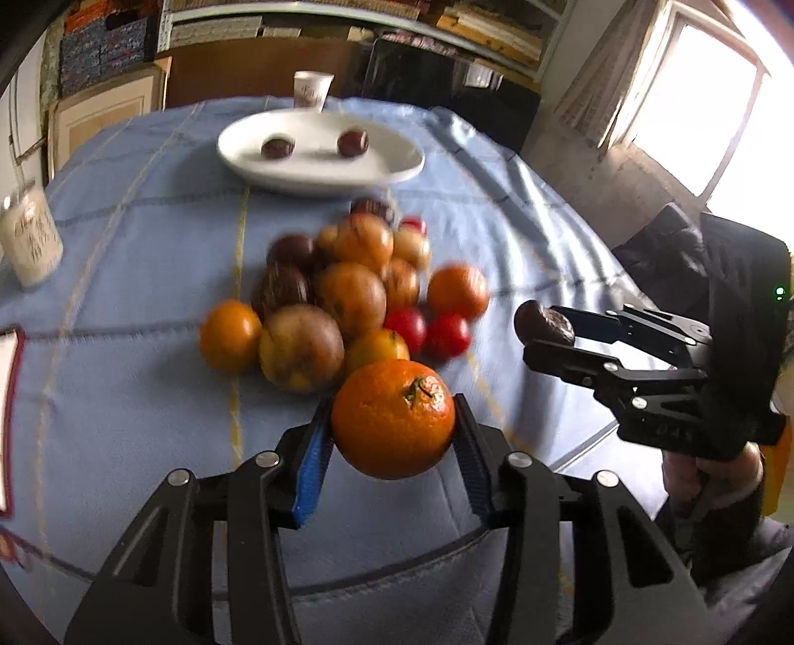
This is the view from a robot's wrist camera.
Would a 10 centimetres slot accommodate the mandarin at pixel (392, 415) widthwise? yes
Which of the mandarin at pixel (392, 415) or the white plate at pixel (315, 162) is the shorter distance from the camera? the mandarin
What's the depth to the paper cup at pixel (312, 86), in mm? 396 millimetres
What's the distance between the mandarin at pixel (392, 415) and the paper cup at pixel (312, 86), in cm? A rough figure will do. 56 centimetres
